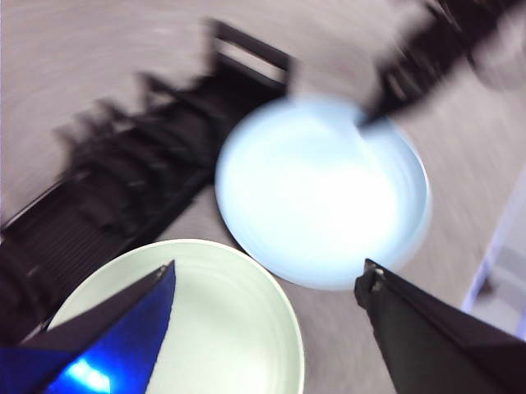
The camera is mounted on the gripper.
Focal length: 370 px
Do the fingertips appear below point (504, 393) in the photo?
no
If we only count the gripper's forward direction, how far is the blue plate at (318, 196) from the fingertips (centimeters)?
26.1
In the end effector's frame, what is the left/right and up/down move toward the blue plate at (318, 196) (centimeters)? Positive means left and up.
[-5.0, -6.5]
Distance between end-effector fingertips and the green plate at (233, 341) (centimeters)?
4.4
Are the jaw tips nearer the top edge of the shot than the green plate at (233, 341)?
yes
